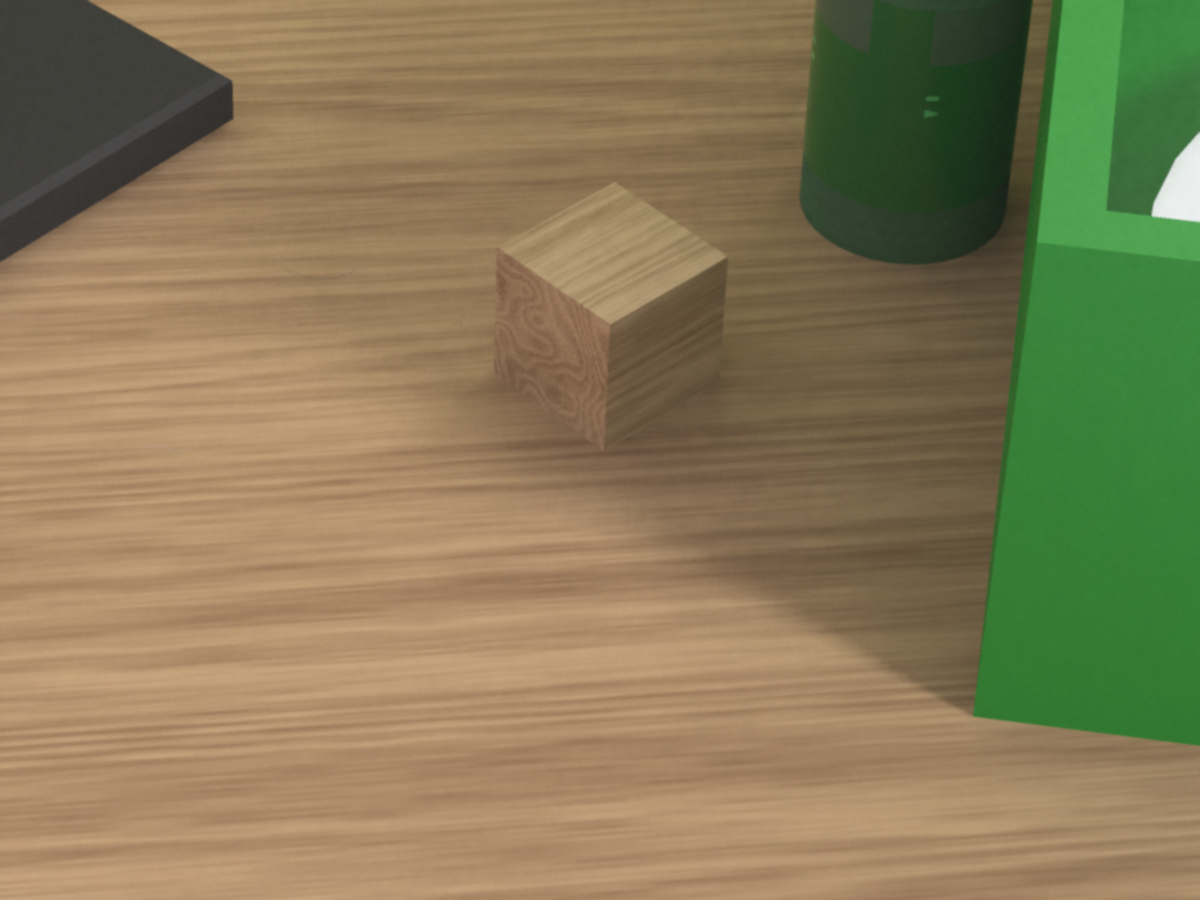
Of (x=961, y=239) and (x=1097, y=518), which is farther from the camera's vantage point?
(x=961, y=239)

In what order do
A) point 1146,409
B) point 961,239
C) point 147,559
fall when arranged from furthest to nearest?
point 961,239
point 147,559
point 1146,409

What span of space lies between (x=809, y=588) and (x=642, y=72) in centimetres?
18.6

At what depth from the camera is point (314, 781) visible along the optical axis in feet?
2.551

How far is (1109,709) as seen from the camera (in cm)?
79.1

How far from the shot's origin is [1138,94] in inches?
37.71

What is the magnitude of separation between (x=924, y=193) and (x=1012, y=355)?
4.2 centimetres

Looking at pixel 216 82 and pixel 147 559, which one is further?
pixel 216 82

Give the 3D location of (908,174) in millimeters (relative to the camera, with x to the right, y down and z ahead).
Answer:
(69, -62, 892)

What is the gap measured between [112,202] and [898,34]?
18.6 cm

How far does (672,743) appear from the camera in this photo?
2.589 feet

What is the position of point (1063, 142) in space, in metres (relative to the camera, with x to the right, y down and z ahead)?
(0.086, -0.057, 0.743)

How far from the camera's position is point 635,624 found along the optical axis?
81.5cm

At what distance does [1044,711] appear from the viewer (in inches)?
31.26

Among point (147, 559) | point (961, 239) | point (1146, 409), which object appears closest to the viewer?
point (1146, 409)

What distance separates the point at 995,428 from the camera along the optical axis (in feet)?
2.842

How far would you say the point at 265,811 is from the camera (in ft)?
2.530

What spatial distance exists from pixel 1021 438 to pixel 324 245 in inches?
8.51

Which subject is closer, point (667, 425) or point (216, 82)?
point (667, 425)

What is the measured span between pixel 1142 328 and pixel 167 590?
0.214 metres

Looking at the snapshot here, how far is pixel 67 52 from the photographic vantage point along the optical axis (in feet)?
3.066

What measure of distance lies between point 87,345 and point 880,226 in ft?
0.592

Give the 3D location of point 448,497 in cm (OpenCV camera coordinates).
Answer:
(-3.2, 1.0, 84.3)
